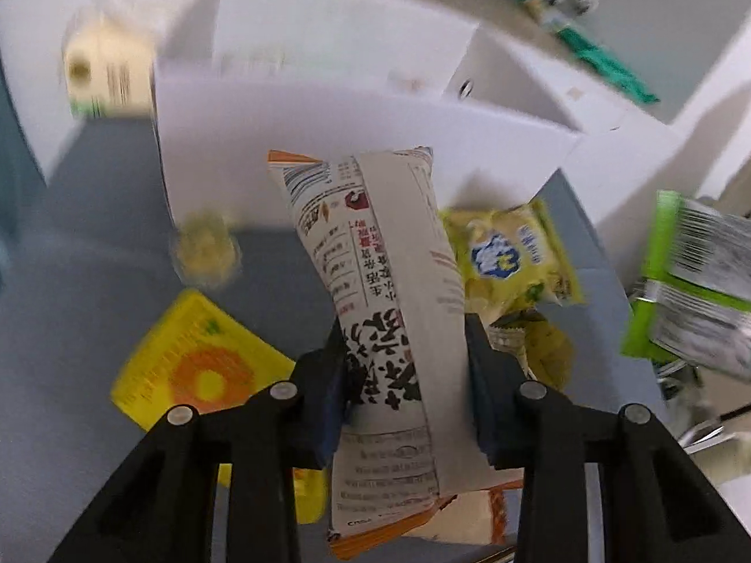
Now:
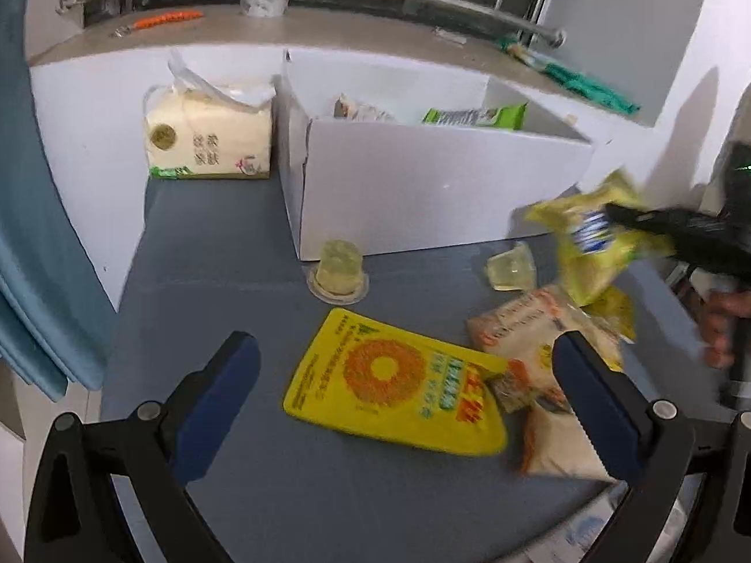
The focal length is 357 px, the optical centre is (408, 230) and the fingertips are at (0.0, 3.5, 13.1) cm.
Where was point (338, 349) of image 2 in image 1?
[174, 348]
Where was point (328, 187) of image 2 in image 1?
[188, 151]
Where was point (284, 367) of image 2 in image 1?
[122, 350]
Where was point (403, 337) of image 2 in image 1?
[243, 348]
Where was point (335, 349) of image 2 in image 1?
[171, 346]
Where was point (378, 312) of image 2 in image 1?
[238, 306]
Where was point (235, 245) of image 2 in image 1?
[117, 201]
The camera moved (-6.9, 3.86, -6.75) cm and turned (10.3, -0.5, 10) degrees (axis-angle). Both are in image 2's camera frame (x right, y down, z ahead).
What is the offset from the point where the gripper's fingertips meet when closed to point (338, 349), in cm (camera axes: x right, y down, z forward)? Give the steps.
In image 1: (174, 348)
Lens distortion: too large to triangulate
Estimated depth ≈ 21.0 cm
Right of the camera ≈ -4.3 cm
Down from the camera ≈ 7.4 cm
From the fingertips = (right, down, depth) - fingertips = (-4.3, 7.4, 21.0) - (0.0, 3.5, 13.1) = (-4.3, 3.9, 7.9) cm
Is that point where the fingertips would close? no
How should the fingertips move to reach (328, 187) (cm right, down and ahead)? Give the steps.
In image 1: (188, 151)
Lens distortion: too large to triangulate
Estimated depth ≈ 23.4 cm
Right of the camera = (x - centre x) · depth / focal length = (328 - 408) · 23.4 / 357 = -5.2 cm
Down from the camera = (y - centre y) · depth / focal length = (187 - 230) · 23.4 / 357 = -2.8 cm
From the fingertips = (right, down, depth) - fingertips = (-5.2, -2.8, 23.4) - (0.0, 3.5, 13.1) = (-5.2, -6.3, 10.3) cm
Is that point where the fingertips would close? no
